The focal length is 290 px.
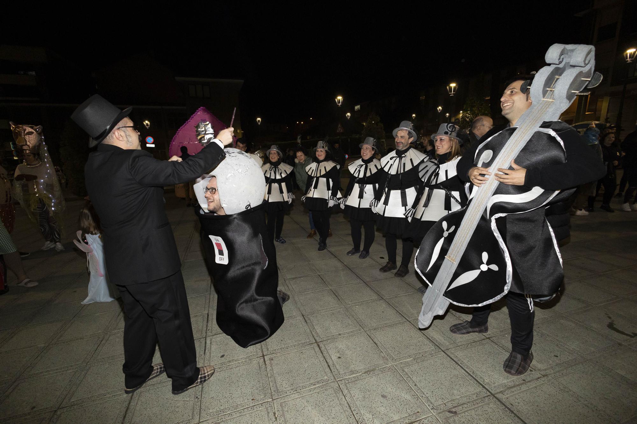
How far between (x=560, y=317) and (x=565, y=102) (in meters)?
2.38

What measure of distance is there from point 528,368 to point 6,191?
7.72 m

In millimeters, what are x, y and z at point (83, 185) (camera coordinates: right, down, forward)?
(-10875, -1224, 13320)

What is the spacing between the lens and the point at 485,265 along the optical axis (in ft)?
6.75

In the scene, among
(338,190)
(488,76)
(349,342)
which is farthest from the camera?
(488,76)

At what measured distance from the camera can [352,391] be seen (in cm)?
223

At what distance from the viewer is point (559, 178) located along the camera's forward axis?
1.77m

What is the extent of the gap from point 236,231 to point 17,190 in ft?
17.7

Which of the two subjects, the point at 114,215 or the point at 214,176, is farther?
the point at 214,176

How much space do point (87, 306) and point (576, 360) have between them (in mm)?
5372

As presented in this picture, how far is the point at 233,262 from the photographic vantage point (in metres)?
2.81

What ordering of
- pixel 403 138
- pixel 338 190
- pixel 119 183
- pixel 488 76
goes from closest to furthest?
pixel 119 183 < pixel 403 138 < pixel 338 190 < pixel 488 76

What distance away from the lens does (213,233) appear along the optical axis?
2.73 m

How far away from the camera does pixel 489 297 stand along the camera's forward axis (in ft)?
6.68

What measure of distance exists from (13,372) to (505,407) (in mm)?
4139

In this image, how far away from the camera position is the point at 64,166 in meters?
13.4

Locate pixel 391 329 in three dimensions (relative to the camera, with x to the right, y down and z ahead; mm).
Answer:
(758, 1224, 2996)

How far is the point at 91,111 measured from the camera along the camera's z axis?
1.89 meters

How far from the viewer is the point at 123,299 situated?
212 centimetres

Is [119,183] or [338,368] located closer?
[119,183]

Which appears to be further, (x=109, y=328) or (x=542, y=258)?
(x=109, y=328)

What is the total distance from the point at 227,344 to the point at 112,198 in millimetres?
1787

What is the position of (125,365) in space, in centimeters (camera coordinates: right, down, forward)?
(-156, 124, 232)
